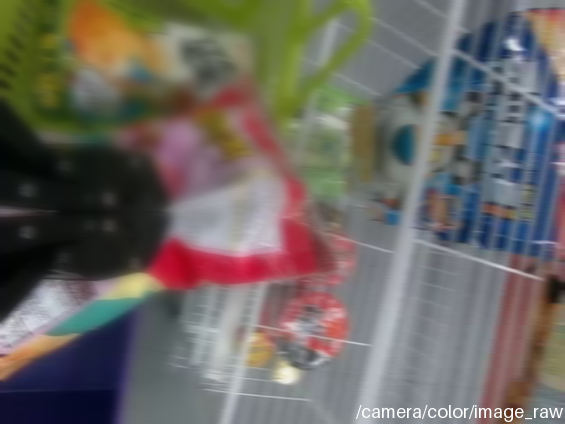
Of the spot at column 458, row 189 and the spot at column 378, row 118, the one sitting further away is the spot at column 378, row 118.
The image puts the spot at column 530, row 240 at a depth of 0.379 m.
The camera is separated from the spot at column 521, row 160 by 0.377 m.
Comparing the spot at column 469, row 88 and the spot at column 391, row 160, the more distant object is the spot at column 391, row 160.
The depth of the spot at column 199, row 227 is 0.202 m.
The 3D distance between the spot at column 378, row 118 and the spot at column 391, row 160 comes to 0.070 m.
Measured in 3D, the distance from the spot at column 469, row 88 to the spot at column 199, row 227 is 0.375 m.
